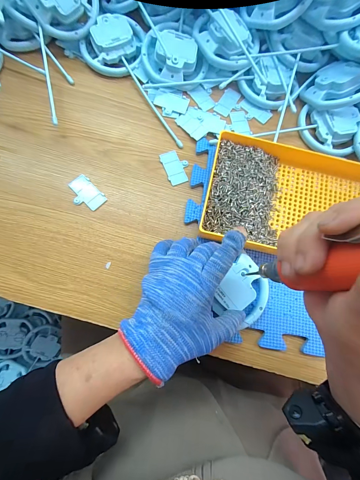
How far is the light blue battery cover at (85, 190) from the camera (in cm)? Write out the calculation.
Endpoints: (71, 181), (98, 208)
Actual span ≈ 5.3 cm
Span in the image = √((98 − 71)² + (208 − 181)²) = 38 px
Focal length ≈ 240 px
Distance = focal length × actual span ÷ span in the image = 240 × 5.3 ÷ 38 = 33.5 cm
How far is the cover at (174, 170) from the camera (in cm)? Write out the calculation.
Endpoints: (169, 151), (183, 183)
Actual span ≈ 5.1 cm
Span in the image = √((183 − 169)² + (183 − 151)²) = 35 px
Distance = focal length × actual span ÷ span in the image = 240 × 5.1 ÷ 35 = 35.0 cm
